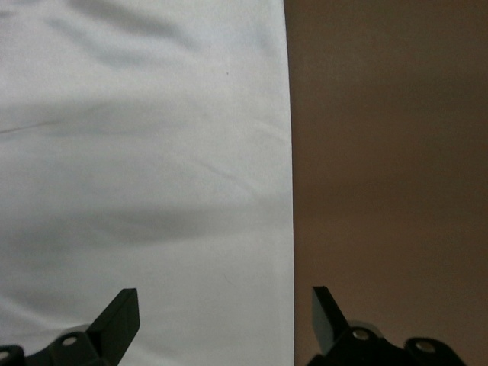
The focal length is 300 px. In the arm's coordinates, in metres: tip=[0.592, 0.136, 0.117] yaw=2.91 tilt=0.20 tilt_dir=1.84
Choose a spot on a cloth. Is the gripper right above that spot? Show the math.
Cloth: pixel (146, 141)
Going straight down, the gripper lands at: (220, 212)
Gap right in the picture ≈ -0.060 m
Gap up in the picture ≈ 0.068 m
Picture right, in the arm's axes = (cos(yaw), sin(yaw)) = (cos(2.91), sin(2.91)) = (-0.973, 0.230)
Picture up, in the arm's axes = (-sin(yaw), cos(yaw)) = (-0.230, -0.973)
Move = gap right × picture right + gap up × picture up = -0.060 × (-0.973, 0.230) + 0.068 × (-0.230, -0.973) = (0.043, -0.080) m
Goal = tip + move = (0.592, 0.136) + (0.043, -0.080) = (0.635, 0.056) m
Distance to move = √(0.043² + (-0.080)²) = 0.091 m
Lined up (within 0.02 m)? 0.091 ≥ 0.02, so no
